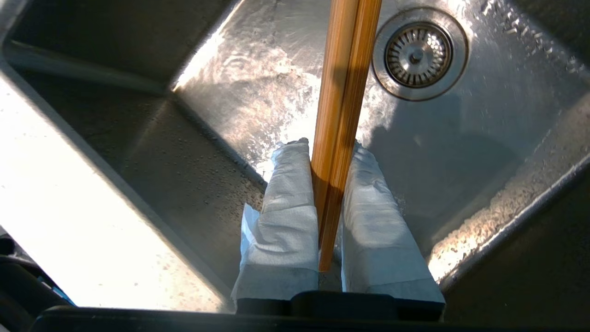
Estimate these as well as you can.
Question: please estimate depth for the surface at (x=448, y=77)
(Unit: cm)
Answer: 38.2 centimeters

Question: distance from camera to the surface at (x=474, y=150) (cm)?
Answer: 37.9 centimeters

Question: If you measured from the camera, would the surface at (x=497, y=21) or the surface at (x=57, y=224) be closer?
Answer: the surface at (x=57, y=224)

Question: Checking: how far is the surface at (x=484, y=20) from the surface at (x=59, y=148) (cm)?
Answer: 47.6 centimeters

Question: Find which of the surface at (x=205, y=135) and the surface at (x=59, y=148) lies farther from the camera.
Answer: the surface at (x=205, y=135)

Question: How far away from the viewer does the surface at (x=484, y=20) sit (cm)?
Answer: 37.1 centimeters

